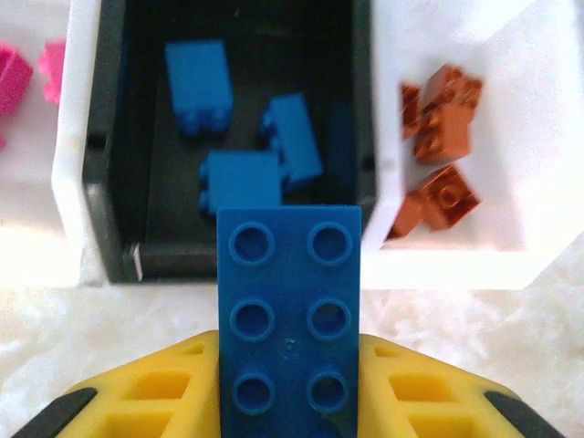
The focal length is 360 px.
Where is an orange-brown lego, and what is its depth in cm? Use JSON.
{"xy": [449, 200], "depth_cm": 22.9}
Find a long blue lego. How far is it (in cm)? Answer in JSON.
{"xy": [286, 128], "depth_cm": 20.1}
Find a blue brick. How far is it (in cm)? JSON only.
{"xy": [288, 260], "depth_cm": 7.5}
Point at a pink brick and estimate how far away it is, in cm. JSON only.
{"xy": [15, 68], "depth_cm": 19.0}
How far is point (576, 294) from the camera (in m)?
0.265
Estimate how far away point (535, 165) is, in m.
0.209
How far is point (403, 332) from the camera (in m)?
0.235
